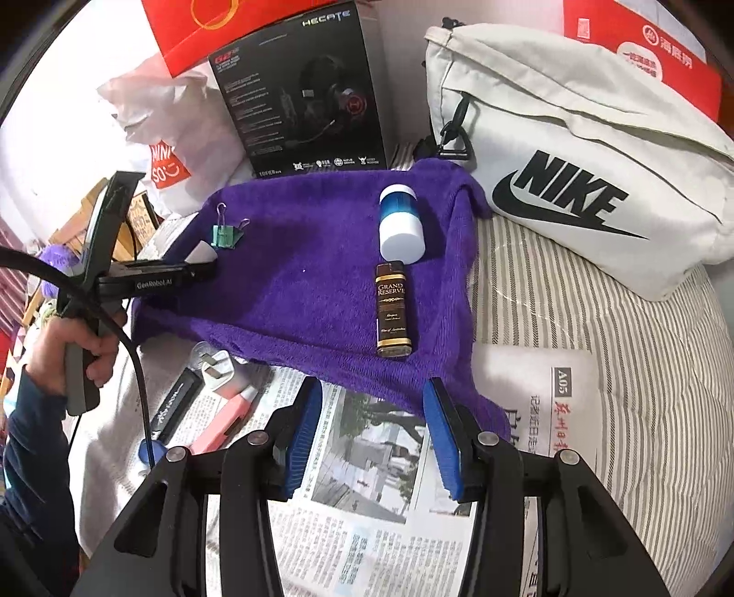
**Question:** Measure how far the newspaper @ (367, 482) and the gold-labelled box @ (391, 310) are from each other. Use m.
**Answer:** About 0.116 m.

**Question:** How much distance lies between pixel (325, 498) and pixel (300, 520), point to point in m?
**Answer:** About 0.023 m.

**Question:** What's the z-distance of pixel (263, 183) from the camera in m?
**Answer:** About 0.312 m.

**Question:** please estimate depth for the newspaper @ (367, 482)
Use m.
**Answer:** About 0.148 m.

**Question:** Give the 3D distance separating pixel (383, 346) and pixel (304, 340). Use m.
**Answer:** About 0.063 m.

